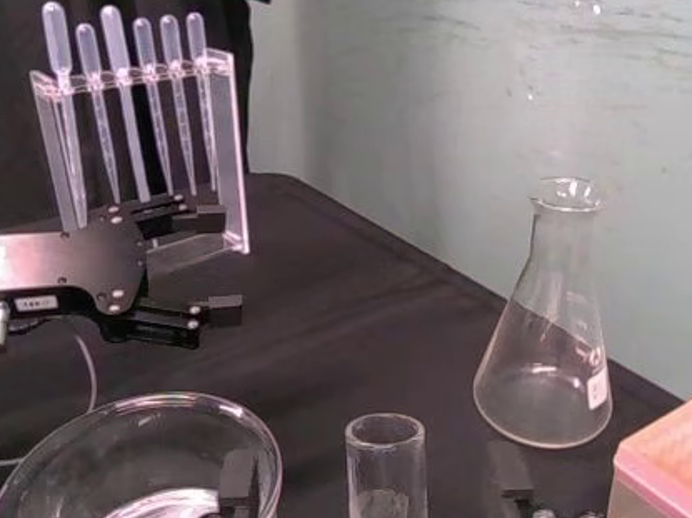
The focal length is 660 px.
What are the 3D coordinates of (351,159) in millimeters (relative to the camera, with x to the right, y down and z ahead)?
(9, -190, 1243)

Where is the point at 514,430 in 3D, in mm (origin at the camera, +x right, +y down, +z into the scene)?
(101, 103, 400)

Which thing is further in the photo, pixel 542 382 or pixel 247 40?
pixel 247 40

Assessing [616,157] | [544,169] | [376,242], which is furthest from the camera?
[544,169]

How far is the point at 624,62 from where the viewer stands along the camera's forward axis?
0.695 metres

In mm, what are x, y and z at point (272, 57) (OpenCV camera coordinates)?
(-160, -440, 1416)

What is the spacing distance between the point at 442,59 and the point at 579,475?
2.301 feet

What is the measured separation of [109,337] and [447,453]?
0.209 metres

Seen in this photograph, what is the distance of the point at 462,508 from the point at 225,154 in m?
0.385

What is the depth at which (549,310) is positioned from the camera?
375 mm

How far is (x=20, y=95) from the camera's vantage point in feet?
3.571

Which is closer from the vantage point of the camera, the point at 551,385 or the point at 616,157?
the point at 551,385

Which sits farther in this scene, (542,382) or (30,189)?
(30,189)

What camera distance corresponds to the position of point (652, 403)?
430 mm

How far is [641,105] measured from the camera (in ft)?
2.270

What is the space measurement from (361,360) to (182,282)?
20.9cm

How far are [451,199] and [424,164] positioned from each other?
0.079 m

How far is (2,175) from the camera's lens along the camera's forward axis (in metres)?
1.126

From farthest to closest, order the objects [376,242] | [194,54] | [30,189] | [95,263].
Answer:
[30,189] > [376,242] > [194,54] > [95,263]

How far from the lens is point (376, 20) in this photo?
1.062 metres

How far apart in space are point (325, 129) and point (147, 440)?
3.553 ft

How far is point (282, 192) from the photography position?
794 millimetres

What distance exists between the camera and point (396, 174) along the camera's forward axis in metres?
1.126
